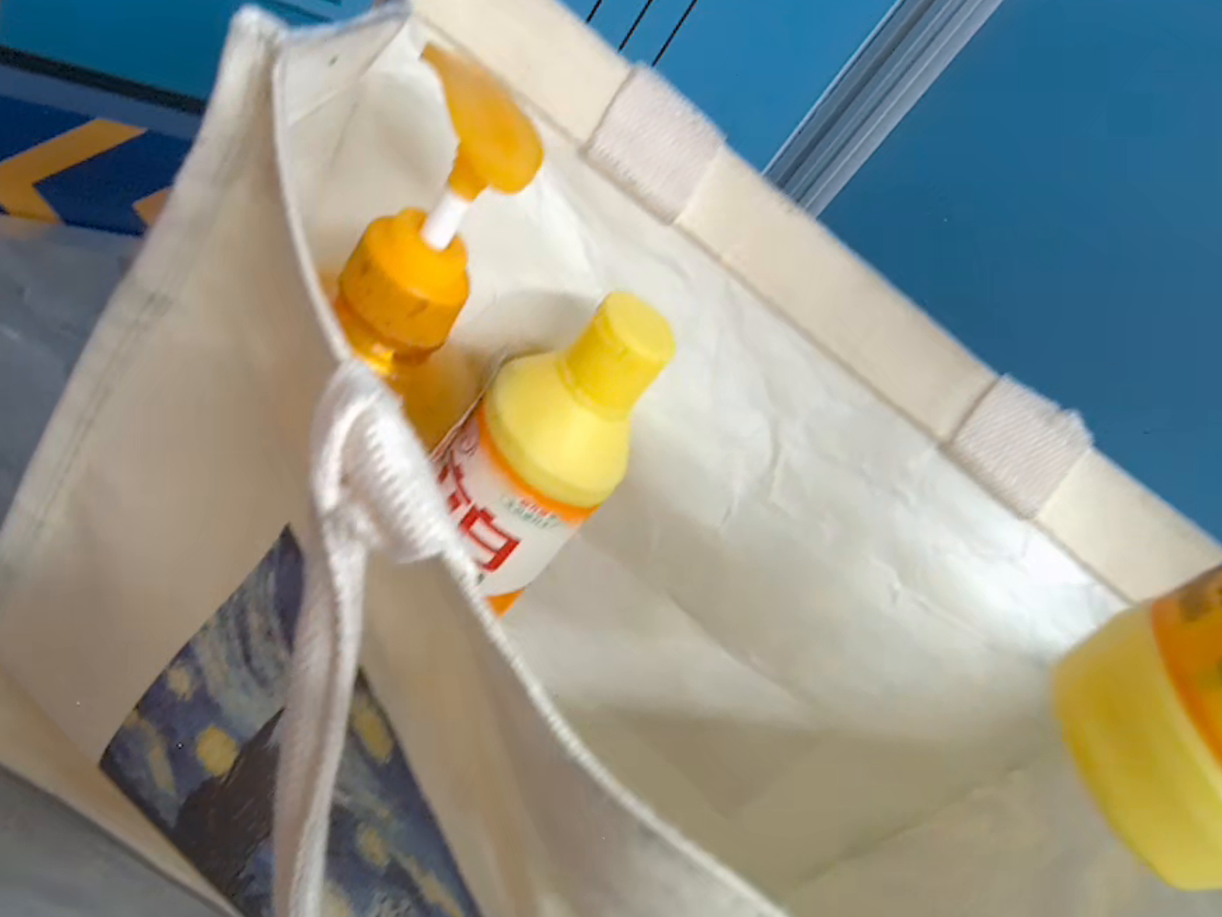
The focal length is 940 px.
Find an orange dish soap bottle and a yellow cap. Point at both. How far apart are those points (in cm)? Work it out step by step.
Orange dish soap bottle: pixel (528, 462), depth ≈ 30.8 cm
Yellow cap: pixel (620, 350), depth ≈ 28.4 cm
Gap in the image plane ≈ 4.1 cm
Depth gap = 30.8 − 28.4 = 2.4 cm
Straight-line distance = √(gap in the image plane² + depth gap²) = √(4.1² + 2.4²) = 4.8 cm
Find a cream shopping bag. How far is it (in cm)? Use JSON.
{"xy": [638, 847], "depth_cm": 15.4}
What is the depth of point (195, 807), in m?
0.27
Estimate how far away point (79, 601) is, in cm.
27.4
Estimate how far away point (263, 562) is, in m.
0.23
